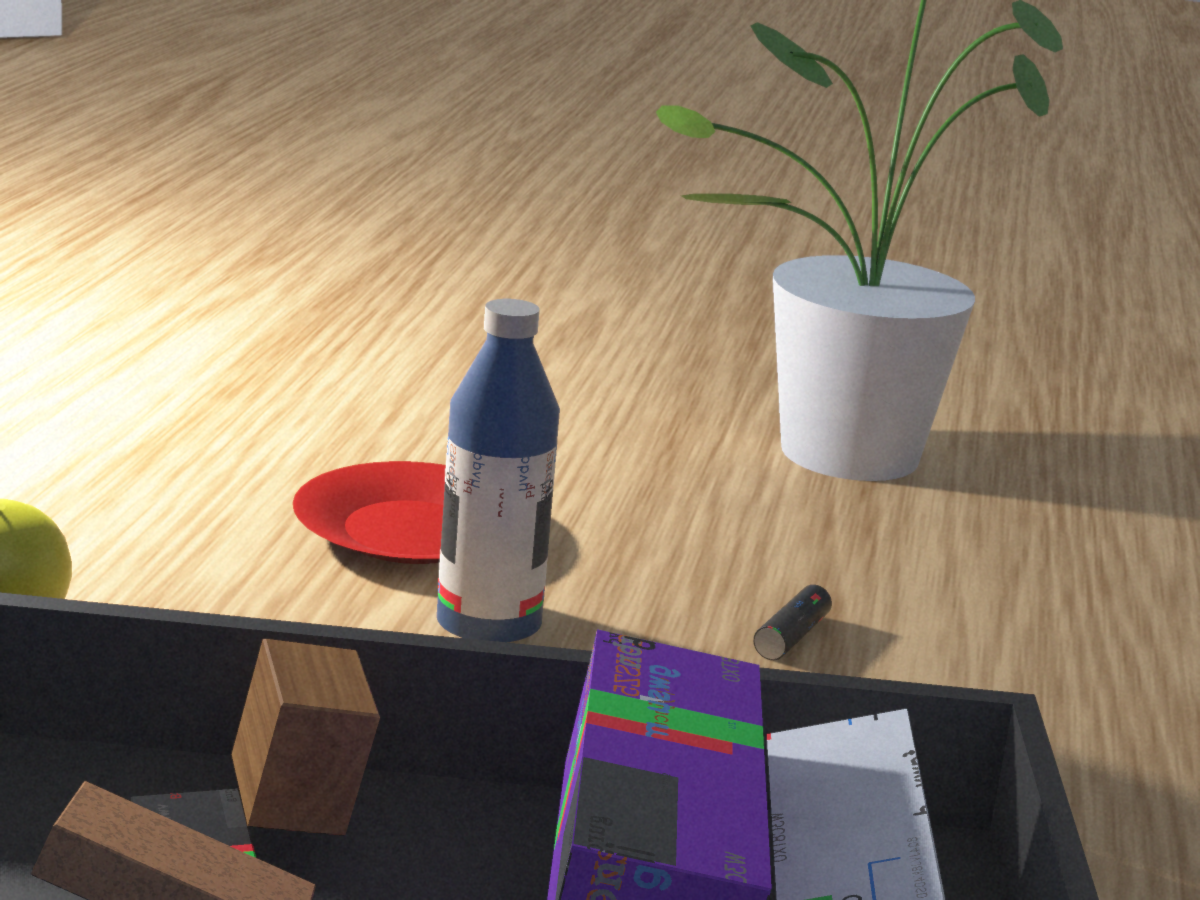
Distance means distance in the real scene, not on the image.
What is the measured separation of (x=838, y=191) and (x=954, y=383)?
0.59 meters

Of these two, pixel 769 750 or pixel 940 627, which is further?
pixel 940 627

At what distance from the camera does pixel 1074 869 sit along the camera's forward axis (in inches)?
34.56

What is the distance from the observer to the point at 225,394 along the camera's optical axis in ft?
4.96

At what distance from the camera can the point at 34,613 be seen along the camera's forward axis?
1017mm

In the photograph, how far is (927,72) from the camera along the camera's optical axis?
113.49 inches

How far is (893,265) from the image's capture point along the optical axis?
59.56 inches

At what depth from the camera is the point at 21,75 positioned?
2.39 metres

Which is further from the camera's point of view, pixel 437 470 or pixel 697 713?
pixel 437 470

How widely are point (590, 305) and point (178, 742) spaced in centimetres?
81.3

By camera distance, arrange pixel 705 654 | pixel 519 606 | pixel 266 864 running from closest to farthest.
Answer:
1. pixel 266 864
2. pixel 705 654
3. pixel 519 606

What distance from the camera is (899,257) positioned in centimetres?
200.3

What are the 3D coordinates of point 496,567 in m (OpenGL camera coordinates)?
(-0.058, -0.066, -1.168)

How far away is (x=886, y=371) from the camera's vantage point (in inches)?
55.81

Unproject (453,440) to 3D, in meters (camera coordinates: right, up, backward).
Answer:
(-0.082, 0.005, -1.156)

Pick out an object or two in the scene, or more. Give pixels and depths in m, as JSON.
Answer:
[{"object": "bottle", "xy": [499, 484], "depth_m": 1.149}, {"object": "plate", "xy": [378, 509], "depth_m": 1.335}]

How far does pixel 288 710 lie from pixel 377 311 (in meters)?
0.85

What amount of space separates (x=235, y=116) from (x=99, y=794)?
1.54 m
